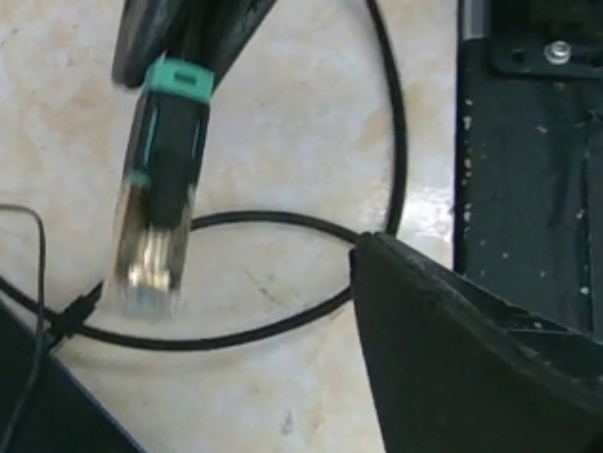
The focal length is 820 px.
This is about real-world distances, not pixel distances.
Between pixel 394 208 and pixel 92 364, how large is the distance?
182 mm

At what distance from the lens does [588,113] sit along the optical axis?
0.481 meters

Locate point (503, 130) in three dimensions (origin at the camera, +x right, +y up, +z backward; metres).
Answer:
(0.106, 0.054, -0.481)

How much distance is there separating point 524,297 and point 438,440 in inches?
13.85

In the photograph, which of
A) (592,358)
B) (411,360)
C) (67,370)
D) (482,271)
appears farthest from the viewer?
(482,271)

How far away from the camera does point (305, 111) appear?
47.5cm

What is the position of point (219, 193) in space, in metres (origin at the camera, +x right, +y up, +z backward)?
(-0.046, 0.019, -0.458)

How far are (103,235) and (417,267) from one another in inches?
13.30

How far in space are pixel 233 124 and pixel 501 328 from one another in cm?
37.3

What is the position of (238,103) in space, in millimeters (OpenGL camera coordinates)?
(-37, 70, -472)

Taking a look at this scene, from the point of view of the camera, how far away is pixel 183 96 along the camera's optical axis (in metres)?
0.137

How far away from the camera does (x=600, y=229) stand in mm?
468

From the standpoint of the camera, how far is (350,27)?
0.490 meters

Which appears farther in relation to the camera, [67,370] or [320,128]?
[320,128]

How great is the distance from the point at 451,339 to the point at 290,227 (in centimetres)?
34.5

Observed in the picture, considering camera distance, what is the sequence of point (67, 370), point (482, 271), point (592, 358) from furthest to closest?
point (482, 271) > point (67, 370) > point (592, 358)

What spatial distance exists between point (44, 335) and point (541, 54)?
309 mm

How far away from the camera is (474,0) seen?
49.9 centimetres

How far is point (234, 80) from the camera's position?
475mm

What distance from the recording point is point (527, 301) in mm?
458

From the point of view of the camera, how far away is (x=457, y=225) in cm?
46.9

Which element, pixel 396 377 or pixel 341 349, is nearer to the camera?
pixel 396 377
